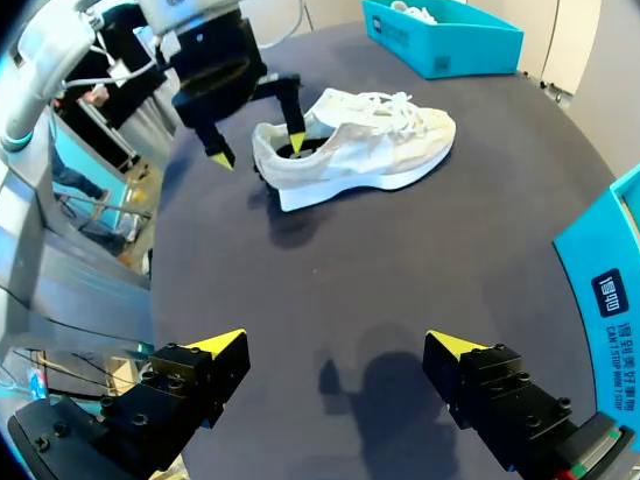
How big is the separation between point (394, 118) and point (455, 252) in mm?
180

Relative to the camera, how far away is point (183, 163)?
0.493 m

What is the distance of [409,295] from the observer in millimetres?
265

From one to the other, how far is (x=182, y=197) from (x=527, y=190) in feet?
2.032

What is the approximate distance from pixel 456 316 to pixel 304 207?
24.7 centimetres

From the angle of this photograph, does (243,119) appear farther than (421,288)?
Yes

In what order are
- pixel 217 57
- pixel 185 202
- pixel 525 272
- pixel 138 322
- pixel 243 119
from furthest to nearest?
pixel 138 322, pixel 243 119, pixel 185 202, pixel 525 272, pixel 217 57

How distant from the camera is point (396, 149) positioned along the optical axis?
0.283 meters

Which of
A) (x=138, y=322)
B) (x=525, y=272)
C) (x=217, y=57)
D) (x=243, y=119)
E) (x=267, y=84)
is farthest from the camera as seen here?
(x=138, y=322)

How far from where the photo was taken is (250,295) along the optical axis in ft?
1.040

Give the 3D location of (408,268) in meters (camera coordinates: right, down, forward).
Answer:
(0.105, 0.034, 0.278)

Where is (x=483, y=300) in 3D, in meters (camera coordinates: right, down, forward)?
(0.191, 0.070, 0.237)

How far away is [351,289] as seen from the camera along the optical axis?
0.938 ft

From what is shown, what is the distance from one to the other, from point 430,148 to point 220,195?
1.138 feet

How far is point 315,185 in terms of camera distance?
31.2cm

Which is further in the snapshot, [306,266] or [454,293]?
[306,266]

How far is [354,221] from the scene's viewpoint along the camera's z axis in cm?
32.1

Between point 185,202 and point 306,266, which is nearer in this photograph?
point 306,266

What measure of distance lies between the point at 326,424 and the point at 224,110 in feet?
1.075

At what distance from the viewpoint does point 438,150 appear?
29.0 centimetres

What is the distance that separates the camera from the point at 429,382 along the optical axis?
0.219 metres

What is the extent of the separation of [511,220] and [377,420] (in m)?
0.308

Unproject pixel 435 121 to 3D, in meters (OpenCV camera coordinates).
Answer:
(0.153, -0.162, 0.279)
